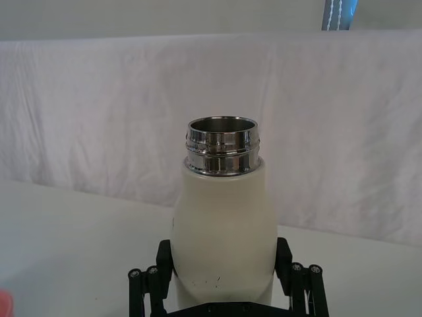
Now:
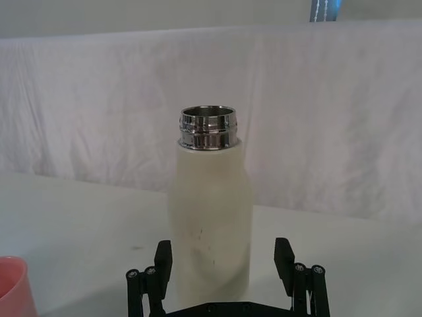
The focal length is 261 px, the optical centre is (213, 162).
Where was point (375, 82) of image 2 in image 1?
[395, 95]
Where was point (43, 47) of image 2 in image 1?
[43, 51]
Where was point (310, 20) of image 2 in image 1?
[323, 28]
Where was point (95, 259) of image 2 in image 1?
[91, 282]
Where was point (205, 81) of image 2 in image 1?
[213, 90]
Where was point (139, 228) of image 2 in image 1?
[140, 247]
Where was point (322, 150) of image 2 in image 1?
[335, 166]
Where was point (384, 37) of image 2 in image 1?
[407, 48]
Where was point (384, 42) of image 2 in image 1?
[407, 53]
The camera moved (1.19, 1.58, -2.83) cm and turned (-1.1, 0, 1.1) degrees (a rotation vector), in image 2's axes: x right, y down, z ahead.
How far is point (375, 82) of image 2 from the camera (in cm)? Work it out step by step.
Same point in image 1: (395, 95)
Lens distortion: small
Corrected for the turn = (395, 95) rotated by (1.1, 0, -1.1) degrees = (395, 86)
Parallax in x = 395 - 375 = 20 px
Pixels from centre = 395 - 213 = 182 px
Depth = (focal length * move right - pixels from centre * move ahead) / parallax = (261 * 1.19 - 182 * (-2.83)) / 20 = (310.59 - (-515.06)) / 20 = 825.65 / 20 = 41.3 cm
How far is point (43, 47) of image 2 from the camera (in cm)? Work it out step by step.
Same point in image 1: (43, 51)
Lens distortion: small
Corrected for the turn = (43, 51) rotated by (1.1, 0, -1.1) degrees = (39, 48)
Parallax in x = 39 - 43 = -4 px, too small to triangulate
Depth by eye: about 56.8 cm
